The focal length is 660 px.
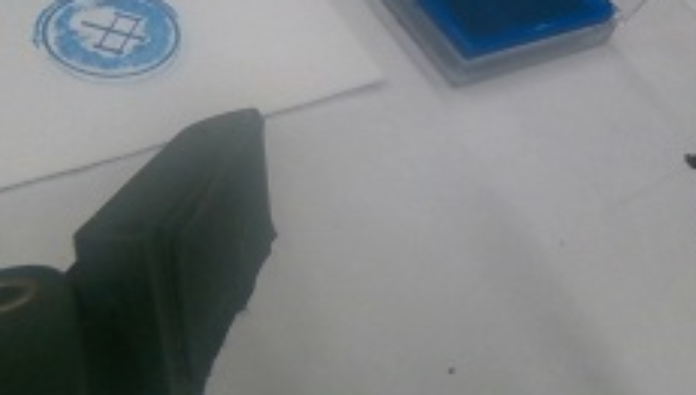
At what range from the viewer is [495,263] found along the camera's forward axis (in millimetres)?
191

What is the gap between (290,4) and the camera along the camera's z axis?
0.240m

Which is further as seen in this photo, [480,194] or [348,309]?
[480,194]

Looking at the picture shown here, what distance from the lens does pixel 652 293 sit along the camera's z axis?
19.6cm

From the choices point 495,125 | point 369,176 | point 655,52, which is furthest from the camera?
point 655,52

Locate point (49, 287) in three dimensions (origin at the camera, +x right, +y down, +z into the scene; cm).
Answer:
(-3.0, 0.9, 7.3)

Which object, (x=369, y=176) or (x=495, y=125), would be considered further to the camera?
(x=495, y=125)

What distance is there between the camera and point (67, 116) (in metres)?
0.195

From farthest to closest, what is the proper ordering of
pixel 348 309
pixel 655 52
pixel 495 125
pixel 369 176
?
pixel 655 52 > pixel 495 125 > pixel 369 176 > pixel 348 309

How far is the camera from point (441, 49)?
229 mm

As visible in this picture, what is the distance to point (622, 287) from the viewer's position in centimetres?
19.5

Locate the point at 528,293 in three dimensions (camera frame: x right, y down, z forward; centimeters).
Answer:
(5.3, 2.8, 18.8)

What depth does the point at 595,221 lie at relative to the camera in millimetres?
209

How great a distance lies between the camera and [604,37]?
26.0 cm

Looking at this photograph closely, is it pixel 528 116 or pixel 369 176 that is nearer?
pixel 369 176

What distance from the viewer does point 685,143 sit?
240 mm

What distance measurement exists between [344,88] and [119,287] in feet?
0.515

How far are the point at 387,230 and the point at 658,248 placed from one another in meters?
0.092

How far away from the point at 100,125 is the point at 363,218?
79 mm

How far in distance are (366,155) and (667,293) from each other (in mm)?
104

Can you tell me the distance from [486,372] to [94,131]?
12.7cm

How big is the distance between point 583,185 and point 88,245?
7.08 inches

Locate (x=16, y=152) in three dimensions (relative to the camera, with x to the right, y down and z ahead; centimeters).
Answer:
(-8.7, -1.3, 18.5)
